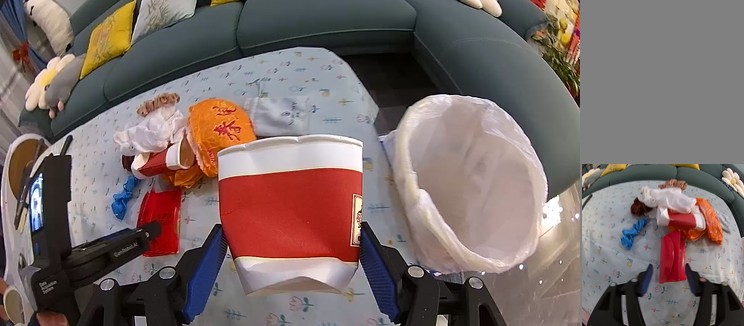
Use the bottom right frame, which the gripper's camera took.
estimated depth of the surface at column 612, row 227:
17.2 centimeters
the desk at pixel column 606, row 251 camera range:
15.0 centimeters
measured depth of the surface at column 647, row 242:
16.4 centimeters
